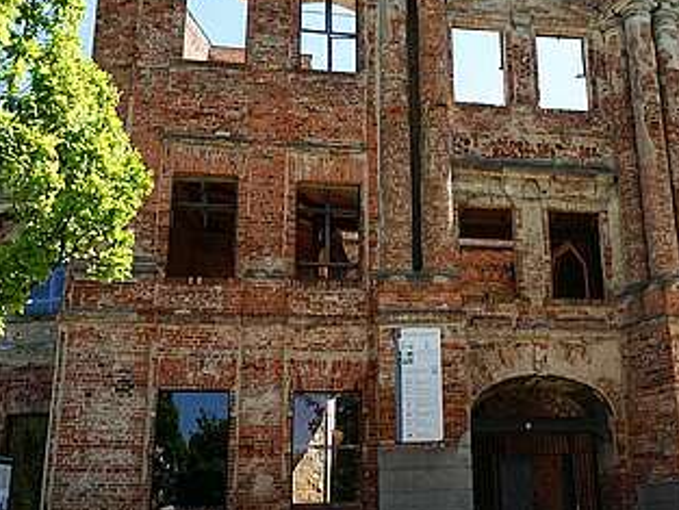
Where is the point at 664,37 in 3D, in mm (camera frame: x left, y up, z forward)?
(-6365, 4246, 16019)

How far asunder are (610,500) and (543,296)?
3826 millimetres

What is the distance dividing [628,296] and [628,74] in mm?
4366

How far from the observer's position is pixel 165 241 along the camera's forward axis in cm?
1455

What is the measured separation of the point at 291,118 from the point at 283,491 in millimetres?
6249

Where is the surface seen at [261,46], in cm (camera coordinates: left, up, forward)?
(140, 378, 1567)

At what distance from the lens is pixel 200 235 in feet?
52.2

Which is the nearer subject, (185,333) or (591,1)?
(185,333)

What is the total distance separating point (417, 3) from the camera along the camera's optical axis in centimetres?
1580

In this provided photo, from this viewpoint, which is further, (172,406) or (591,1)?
(591,1)

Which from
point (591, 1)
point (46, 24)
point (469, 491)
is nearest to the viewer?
point (46, 24)

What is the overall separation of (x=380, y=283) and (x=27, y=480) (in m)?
7.06

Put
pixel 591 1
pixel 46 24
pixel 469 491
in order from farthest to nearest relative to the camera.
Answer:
pixel 591 1
pixel 469 491
pixel 46 24

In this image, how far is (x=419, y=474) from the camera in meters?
13.7

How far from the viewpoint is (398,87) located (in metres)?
15.4

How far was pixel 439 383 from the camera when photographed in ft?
46.0

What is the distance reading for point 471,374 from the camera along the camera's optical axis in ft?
48.9

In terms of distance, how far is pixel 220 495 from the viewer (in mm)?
13850

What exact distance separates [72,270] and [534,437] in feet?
28.4

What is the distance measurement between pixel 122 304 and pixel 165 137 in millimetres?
2924

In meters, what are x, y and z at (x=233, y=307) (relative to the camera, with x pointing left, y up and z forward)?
(1.69, -0.82, 14.41)

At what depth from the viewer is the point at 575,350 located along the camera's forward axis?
15.3 m
